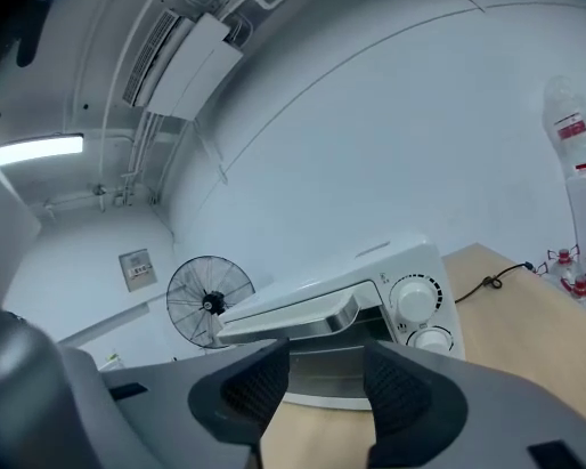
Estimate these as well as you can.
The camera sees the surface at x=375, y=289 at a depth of 16.1 centimetres.
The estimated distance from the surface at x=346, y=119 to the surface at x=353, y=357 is 123.1 centimetres.
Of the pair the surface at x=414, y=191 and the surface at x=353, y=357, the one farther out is the surface at x=414, y=191.
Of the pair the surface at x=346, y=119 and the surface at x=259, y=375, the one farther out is the surface at x=346, y=119.
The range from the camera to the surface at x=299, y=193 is 122.7 centimetres.
